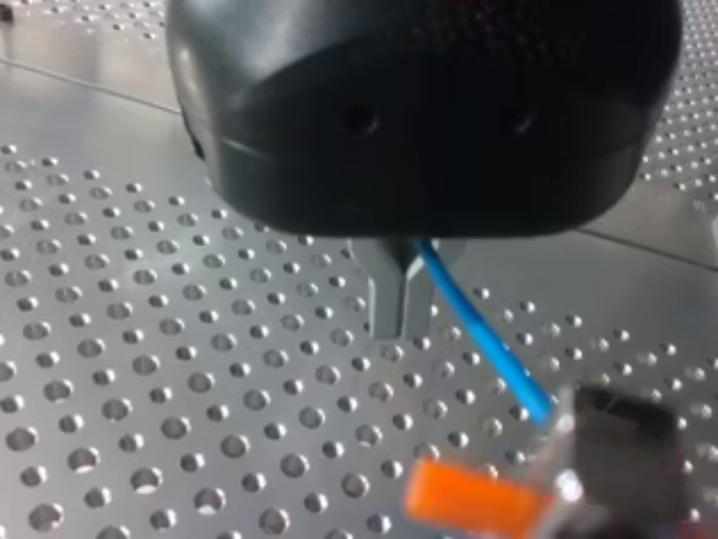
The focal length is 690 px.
<question>How far is the perforated table at (30,337) away from the surface at (316,476)? Reply in plain English.</question>
<answer>Roughly 11.2 cm in a straight line.</answer>
<question>The surface at (148,460) is how far from the camera? Reply in plain English.</question>
<answer>Its depth is about 20.8 cm.</answer>
<question>Let me know the depth of the surface at (251,490). Reply in plain English.</question>
<answer>20.9 cm.</answer>
<question>What's the camera's distance to the perforated table at (30,337)? Reply in plain English.</question>
<answer>Its depth is about 24.0 cm.</answer>
